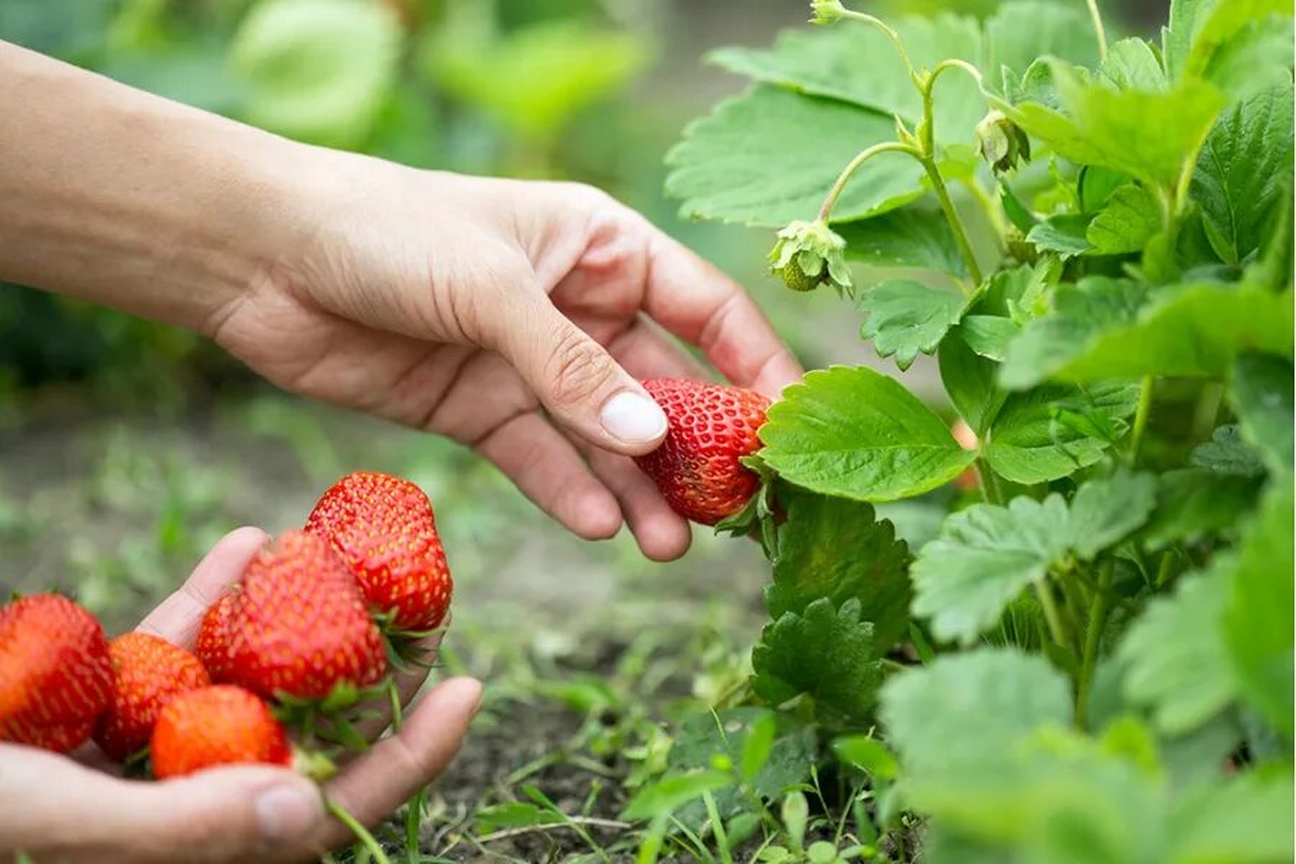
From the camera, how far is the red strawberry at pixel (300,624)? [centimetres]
~62.4 cm.
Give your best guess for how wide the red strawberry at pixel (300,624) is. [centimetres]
~4.5 cm.
